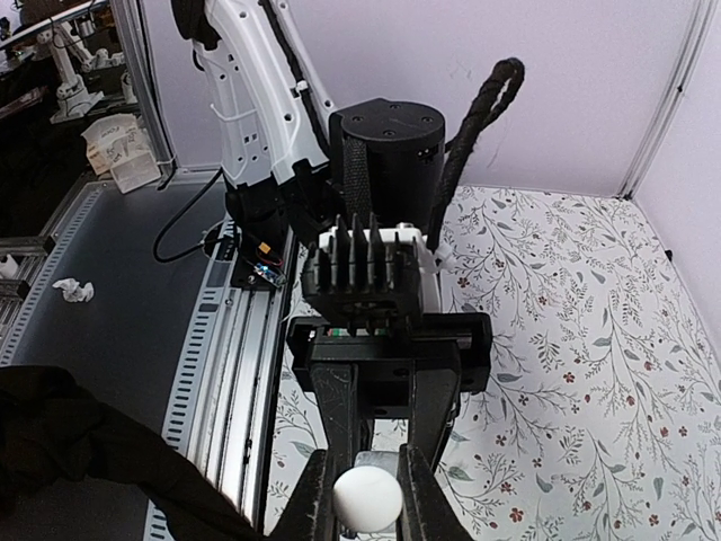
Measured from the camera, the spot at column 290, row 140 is 26.9 cm away.
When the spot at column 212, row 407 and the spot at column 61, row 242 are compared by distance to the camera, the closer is the spot at column 212, row 407.
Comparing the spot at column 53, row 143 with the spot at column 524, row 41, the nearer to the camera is the spot at column 524, row 41.
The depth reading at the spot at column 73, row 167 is 223.8 cm.
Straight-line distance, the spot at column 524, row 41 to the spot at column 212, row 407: 73.2 cm.
